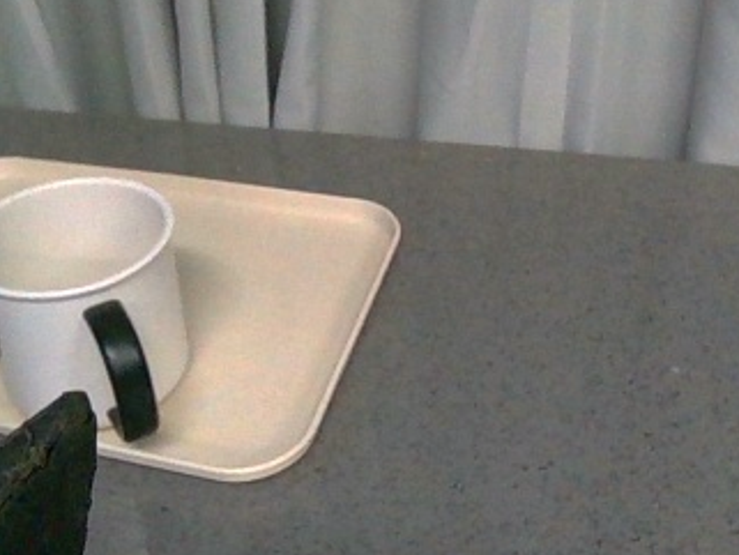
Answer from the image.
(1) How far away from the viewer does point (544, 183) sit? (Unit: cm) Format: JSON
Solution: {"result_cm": 61.4}
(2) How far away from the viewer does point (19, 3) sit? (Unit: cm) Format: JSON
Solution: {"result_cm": 66.0}
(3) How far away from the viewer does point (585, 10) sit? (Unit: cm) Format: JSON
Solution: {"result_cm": 57.2}
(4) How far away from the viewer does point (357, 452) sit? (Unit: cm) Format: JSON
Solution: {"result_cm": 42.0}
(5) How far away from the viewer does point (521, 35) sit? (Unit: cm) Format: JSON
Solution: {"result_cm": 58.5}
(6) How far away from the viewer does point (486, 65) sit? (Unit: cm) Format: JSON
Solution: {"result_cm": 59.9}
